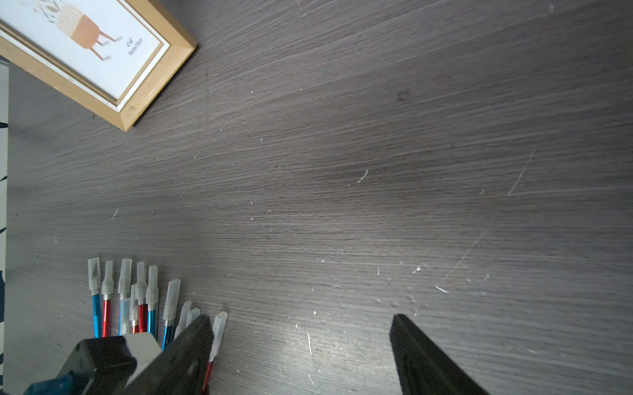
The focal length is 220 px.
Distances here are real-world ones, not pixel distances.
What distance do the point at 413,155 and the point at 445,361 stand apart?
0.400 feet

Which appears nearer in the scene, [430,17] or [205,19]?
[430,17]

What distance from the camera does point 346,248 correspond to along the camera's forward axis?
0.176 m

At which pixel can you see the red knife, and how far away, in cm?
[208, 371], 7.5 cm

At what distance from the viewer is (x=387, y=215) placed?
163mm

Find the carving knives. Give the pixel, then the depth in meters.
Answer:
(135, 308), 0.265 meters

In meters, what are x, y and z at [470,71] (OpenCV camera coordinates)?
(0.107, -0.077, 0.144)

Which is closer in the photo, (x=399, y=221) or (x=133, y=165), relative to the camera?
(x=399, y=221)

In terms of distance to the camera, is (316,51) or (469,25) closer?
(469,25)

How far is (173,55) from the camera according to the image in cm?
24.0

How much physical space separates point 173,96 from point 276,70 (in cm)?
14.6

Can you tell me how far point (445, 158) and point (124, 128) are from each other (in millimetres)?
356

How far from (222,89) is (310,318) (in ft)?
0.746

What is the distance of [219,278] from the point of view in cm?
23.2

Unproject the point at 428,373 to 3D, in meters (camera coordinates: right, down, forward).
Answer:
(0.039, 0.052, 0.071)

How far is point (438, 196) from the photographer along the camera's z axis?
15.0 centimetres

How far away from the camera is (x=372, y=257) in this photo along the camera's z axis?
167mm

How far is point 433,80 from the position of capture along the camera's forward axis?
6.02 inches

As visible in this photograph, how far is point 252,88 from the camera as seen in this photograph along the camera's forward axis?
0.716 ft
